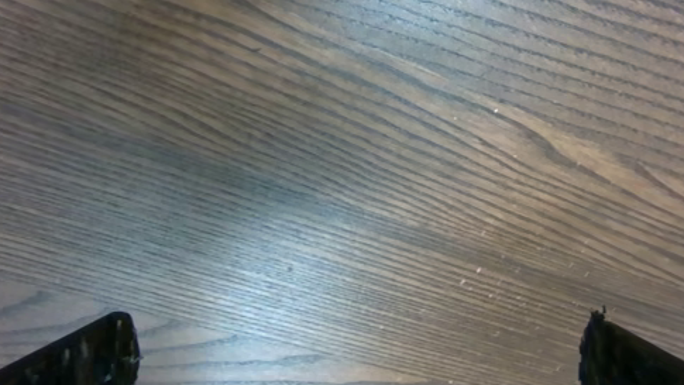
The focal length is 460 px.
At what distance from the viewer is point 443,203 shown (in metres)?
0.228

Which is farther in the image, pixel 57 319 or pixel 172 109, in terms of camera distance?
pixel 57 319

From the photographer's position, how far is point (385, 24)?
0.190 metres

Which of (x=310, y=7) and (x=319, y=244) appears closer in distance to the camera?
(x=310, y=7)

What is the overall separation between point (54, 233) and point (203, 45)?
113 mm

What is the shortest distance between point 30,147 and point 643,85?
28.0 cm

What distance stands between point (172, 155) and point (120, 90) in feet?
0.111

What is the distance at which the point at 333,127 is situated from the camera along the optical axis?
207 millimetres

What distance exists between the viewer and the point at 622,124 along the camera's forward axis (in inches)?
8.58

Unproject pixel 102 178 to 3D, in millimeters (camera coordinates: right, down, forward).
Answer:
(-106, -6, 209)

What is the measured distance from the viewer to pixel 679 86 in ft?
0.695

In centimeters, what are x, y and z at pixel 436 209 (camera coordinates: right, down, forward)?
(4.8, 0.8, 22.9)

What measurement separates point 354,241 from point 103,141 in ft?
0.403

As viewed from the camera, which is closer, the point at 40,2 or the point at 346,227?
the point at 40,2

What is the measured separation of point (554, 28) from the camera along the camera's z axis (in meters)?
0.196

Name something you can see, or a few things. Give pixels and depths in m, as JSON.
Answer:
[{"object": "table", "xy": [364, 92], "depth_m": 0.202}]

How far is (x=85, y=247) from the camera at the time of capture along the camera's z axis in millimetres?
222

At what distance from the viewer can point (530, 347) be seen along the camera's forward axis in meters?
0.274
